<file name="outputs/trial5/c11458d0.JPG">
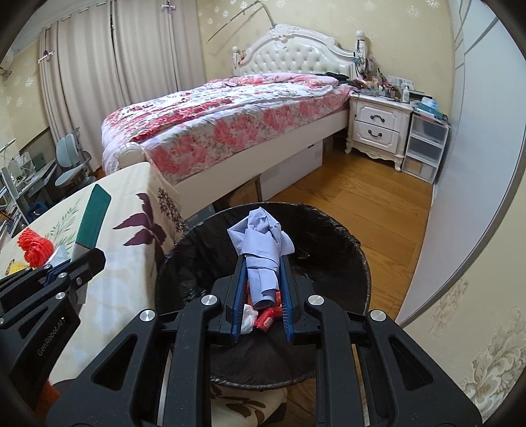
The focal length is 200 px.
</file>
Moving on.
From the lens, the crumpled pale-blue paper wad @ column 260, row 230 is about thirteen centimetres away.
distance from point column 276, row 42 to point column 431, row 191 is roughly two hundred twenty-seven centimetres
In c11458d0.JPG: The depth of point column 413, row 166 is one hundred thirty-one centimetres.
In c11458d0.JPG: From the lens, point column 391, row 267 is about eighty centimetres away.
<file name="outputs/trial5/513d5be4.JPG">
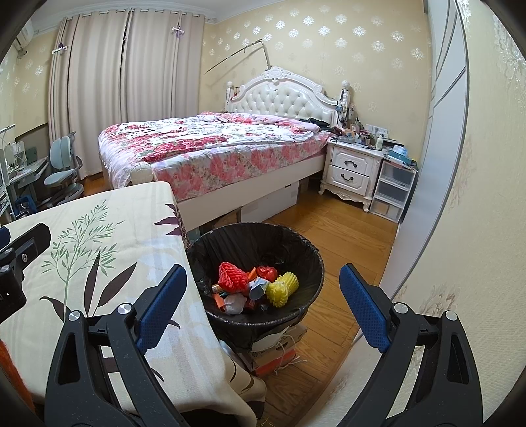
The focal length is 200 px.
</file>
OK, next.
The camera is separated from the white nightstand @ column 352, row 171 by one hundred sixty-nine centimetres.
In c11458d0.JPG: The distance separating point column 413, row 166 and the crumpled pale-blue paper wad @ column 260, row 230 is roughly one hundred seventy-six centimetres.
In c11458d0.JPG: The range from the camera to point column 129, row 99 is two hundred one centimetres.
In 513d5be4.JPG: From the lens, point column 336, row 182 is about one hundred eighty-three centimetres away.
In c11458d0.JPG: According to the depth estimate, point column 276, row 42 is one hundred seventy-eight centimetres from the camera.
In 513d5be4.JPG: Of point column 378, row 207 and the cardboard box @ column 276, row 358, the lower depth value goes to the cardboard box @ column 276, row 358.
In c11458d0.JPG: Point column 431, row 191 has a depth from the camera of one hundred seventeen centimetres.
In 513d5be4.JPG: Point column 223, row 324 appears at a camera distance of twenty-seven centimetres.
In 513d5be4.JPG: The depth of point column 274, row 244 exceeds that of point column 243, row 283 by eleven centimetres.
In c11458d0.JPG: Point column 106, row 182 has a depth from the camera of thirty-three centimetres.
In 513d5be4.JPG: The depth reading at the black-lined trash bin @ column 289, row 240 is forty-six centimetres.
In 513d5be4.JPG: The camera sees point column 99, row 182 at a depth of two hundred eight centimetres.
